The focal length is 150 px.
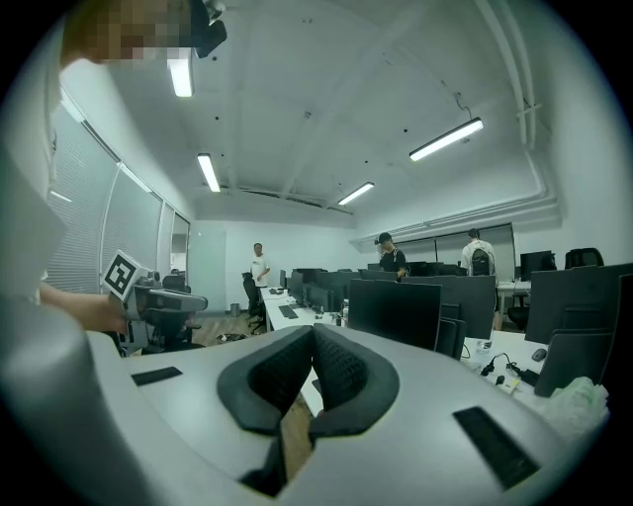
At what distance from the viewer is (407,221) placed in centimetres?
336.0

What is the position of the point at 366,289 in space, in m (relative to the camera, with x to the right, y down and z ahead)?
(0.268, 0.208, 0.769)

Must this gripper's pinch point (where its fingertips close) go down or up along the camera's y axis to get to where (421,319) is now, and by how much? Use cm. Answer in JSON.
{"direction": "down", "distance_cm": 21.3}

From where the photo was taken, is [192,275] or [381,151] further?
[192,275]

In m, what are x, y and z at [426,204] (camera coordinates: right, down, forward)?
(2.502, -1.060, 2.870)

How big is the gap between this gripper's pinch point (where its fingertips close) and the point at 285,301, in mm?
2080

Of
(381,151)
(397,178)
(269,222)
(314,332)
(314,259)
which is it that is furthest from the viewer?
(314,259)

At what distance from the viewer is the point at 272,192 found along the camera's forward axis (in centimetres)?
368.0

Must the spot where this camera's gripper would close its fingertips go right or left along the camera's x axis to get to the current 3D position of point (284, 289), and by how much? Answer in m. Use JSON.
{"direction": "left", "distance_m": 0.616}

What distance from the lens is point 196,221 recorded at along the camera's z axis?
10.402ft

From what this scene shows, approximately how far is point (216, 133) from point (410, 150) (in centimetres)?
363.4

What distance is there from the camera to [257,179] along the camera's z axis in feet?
11.760

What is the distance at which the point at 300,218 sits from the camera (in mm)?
4493

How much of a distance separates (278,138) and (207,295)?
12.431 feet

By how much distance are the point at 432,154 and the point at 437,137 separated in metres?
1.104

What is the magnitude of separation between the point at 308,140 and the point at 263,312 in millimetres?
3122

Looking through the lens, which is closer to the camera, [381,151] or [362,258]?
[381,151]

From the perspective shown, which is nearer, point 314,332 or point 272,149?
point 314,332

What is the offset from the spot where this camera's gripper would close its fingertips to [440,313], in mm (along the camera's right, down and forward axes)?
(454, 175, 318)

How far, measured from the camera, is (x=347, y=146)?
249.8 centimetres

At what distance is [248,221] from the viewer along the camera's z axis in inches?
150.95

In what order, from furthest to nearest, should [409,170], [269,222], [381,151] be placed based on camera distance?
[269,222] → [409,170] → [381,151]

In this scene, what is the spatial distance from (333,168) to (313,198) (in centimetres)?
152.3

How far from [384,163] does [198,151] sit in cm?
393.6

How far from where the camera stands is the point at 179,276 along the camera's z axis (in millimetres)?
1646

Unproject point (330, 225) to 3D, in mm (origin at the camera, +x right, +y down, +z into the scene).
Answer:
(471, -825, 4901)

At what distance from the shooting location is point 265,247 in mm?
3936
